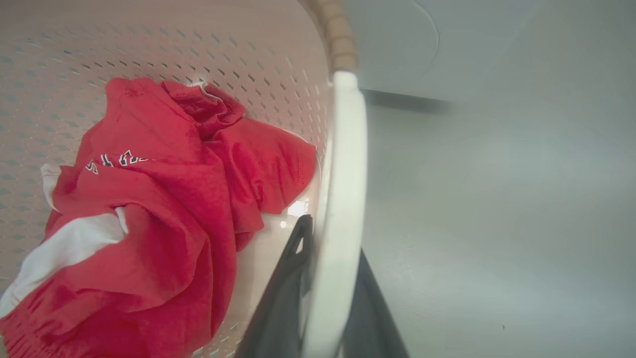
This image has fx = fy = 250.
**Question:** Please verify whether the lens is less than 32 centimetres from the spot at (248, 207). Answer yes or no.
**Answer:** Yes.

